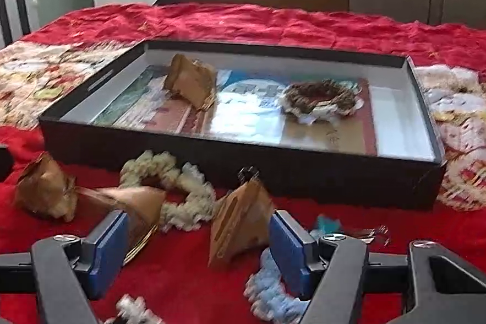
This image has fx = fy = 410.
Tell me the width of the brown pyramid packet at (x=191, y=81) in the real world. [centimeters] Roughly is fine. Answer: approximately 5 centimeters
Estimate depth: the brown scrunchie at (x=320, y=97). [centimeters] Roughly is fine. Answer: approximately 39 centimeters
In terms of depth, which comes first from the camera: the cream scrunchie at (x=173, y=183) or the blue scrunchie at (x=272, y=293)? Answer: the blue scrunchie
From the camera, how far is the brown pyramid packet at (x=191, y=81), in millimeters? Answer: approximately 404 millimeters
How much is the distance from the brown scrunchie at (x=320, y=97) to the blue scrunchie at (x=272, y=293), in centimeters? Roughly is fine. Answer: approximately 23 centimeters
